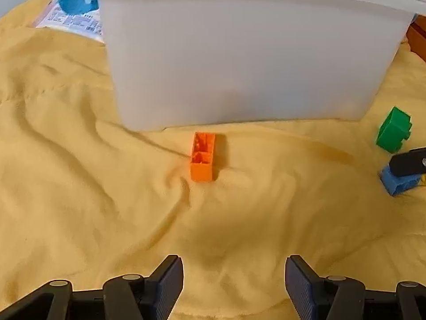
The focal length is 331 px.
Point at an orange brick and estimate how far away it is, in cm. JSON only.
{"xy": [203, 156], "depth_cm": 23.7}
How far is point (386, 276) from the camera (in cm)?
20.4
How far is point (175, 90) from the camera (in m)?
0.245
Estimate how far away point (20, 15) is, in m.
0.349
